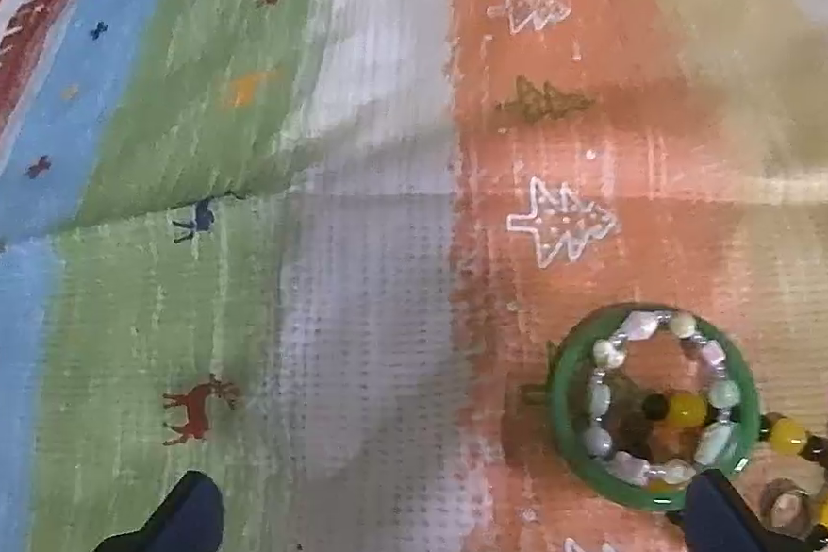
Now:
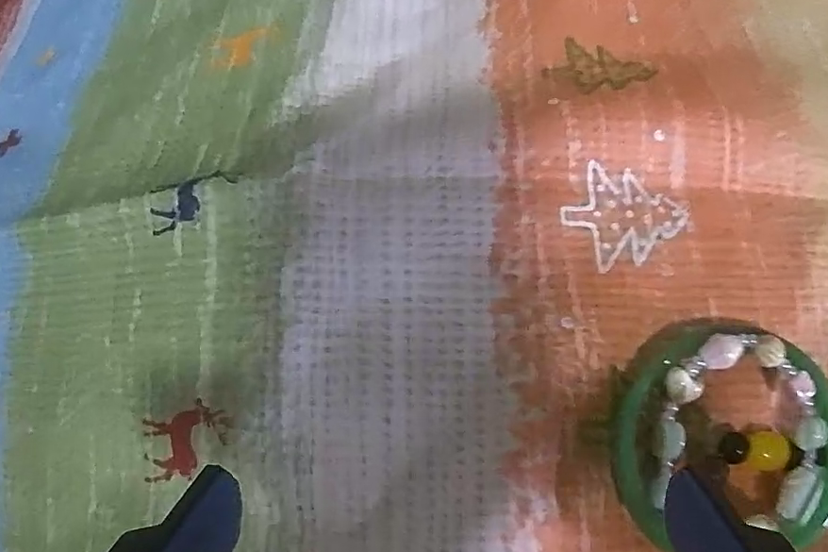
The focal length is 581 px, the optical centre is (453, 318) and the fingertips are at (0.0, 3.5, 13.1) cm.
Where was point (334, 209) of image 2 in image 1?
[323, 219]
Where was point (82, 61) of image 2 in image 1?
[105, 98]
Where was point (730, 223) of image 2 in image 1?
[653, 224]
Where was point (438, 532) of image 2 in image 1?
[404, 473]
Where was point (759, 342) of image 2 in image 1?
[672, 318]
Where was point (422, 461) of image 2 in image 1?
[393, 418]
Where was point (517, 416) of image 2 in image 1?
[469, 380]
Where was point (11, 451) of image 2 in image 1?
[44, 427]
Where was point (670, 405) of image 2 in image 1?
[597, 370]
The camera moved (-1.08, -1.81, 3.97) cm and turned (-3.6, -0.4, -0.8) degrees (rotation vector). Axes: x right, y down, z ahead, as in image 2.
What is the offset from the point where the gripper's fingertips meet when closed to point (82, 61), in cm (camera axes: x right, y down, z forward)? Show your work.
Match in image 1: (105, 98)
Lens distortion: too large to triangulate
Depth ≈ 22.4 cm
Right of the camera ≈ -18.4 cm
Down from the camera ≈ -12.7 cm
Offset = (right, down, depth) - fingertips = (-18.4, -12.7, 22.4) - (0.0, 3.5, 13.1) = (-18.4, -16.2, 9.3) cm
Is that point where the fingertips would close? no
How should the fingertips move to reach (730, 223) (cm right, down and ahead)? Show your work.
Match in image 1: (653, 224)
Lens distortion: too large to triangulate
Depth ≈ 17.5 cm
Right of the camera ≈ 9.2 cm
Down from the camera ≈ -3.2 cm
Offset = (right, down, depth) - fingertips = (9.2, -3.2, 17.5) - (0.0, 3.5, 13.1) = (9.2, -6.7, 4.4) cm
Is that point where the fingertips would close? no
